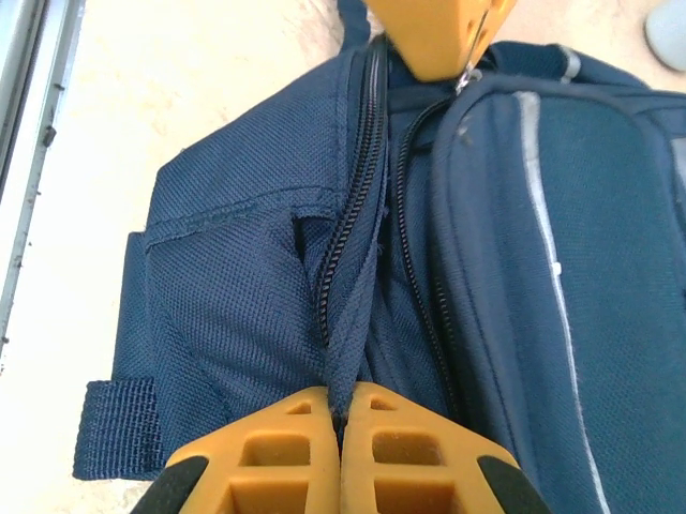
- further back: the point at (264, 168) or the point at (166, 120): the point at (166, 120)
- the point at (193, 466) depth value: 6.1 cm
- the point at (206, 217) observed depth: 10.6 cm
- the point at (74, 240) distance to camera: 20.5 cm
